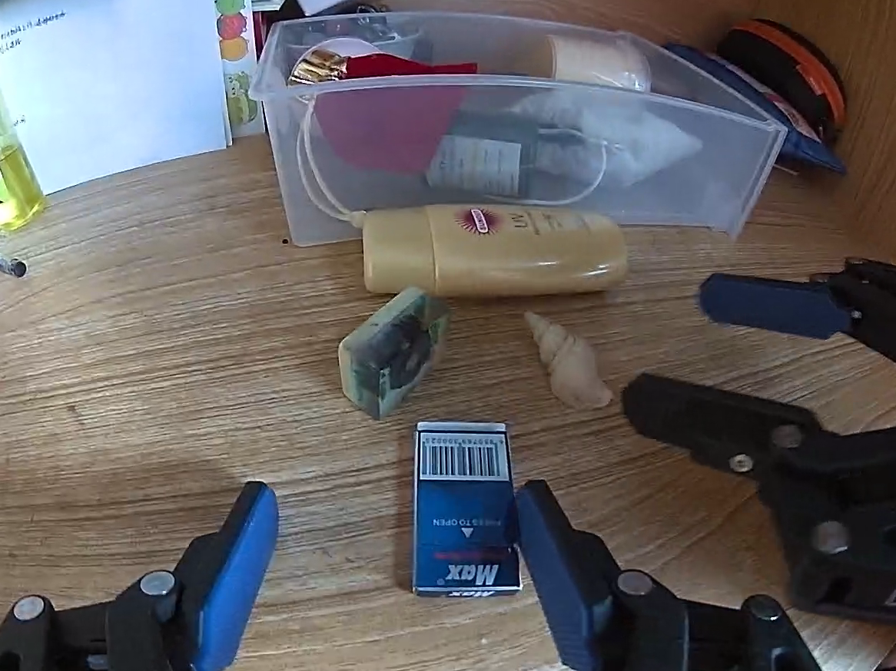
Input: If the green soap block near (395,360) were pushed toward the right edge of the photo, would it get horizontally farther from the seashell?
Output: no
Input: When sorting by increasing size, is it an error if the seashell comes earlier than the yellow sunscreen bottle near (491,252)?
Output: no
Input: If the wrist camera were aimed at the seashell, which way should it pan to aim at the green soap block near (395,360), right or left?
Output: left
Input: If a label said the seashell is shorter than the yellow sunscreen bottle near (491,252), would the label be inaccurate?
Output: no
